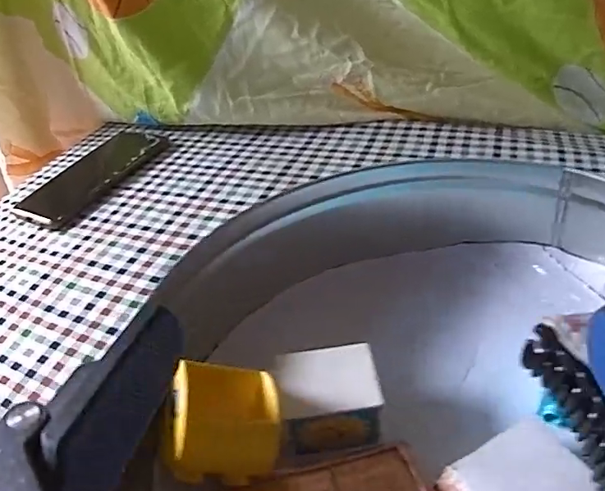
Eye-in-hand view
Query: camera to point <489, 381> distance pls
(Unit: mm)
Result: 210 mm.
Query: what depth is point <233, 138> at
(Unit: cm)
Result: 47.6 cm.
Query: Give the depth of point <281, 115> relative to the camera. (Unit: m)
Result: 0.464 m.
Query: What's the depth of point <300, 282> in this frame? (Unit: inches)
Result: 11.0 in.
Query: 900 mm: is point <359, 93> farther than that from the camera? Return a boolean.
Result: False
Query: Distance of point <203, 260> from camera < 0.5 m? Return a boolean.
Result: True
